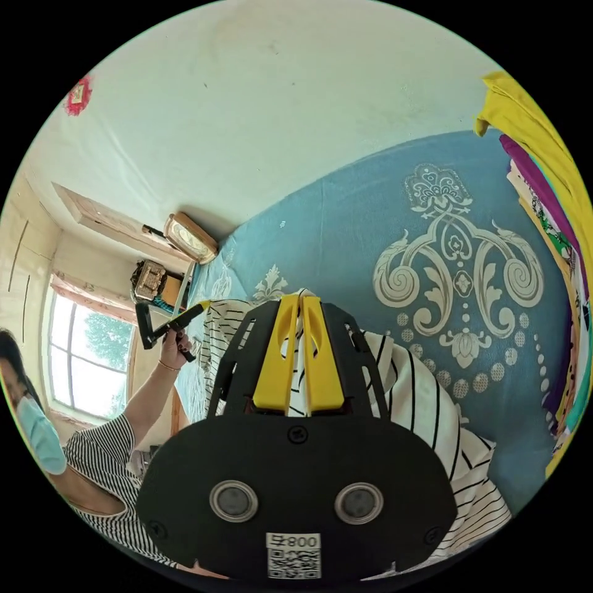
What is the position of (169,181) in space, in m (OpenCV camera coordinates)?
(-0.721, -0.663, 0.658)

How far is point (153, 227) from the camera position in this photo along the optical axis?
3.947ft

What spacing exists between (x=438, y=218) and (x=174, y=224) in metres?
1.40

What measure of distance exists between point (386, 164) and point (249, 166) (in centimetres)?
52.7

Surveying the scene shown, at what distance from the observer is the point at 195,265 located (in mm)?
1461

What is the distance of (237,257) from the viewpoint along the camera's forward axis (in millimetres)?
843

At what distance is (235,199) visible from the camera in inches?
30.72

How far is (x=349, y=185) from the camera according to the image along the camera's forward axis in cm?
42.3

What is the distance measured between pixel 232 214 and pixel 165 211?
61.2 centimetres

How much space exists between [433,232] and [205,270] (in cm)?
149.4

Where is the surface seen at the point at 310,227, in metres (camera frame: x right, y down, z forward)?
(0.032, -0.221, 0.489)

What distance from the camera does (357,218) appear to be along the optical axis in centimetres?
37.6

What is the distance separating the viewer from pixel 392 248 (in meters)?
0.30

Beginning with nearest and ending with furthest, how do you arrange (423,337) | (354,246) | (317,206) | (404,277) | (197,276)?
1. (423,337)
2. (404,277)
3. (354,246)
4. (317,206)
5. (197,276)

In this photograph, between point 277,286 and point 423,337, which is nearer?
point 423,337

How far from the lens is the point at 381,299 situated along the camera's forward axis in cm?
29.1

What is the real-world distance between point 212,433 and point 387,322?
29.1 cm

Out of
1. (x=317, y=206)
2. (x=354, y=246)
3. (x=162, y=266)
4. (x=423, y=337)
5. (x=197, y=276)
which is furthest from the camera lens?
(x=162, y=266)

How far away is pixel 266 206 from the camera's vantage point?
0.79 m

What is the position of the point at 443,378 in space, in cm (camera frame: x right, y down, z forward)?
(20.6, 11.0, 18.1)

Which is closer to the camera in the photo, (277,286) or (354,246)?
(354,246)

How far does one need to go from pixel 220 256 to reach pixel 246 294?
24.94 inches
